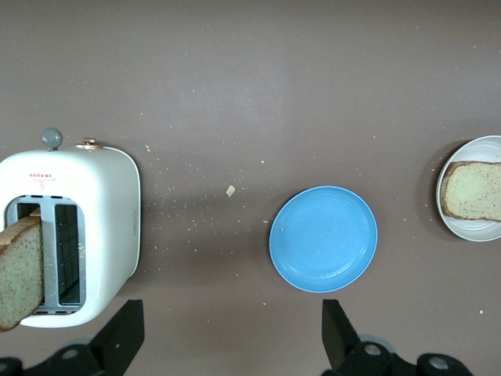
Question: The blue plate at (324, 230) sideways from the fingers: how far? Measure in millimetres.
Answer: right 140 millimetres

Question: Horizontally speaking, is the toaster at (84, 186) right of the tool tip?
Answer: no

Question: what depth is the blue plate at
Measure in millimetres.
Answer: approx. 556 millimetres

Question: How far forward until the jaws are level with the toaster? Measure in millimetres.
Answer: approx. 194 millimetres

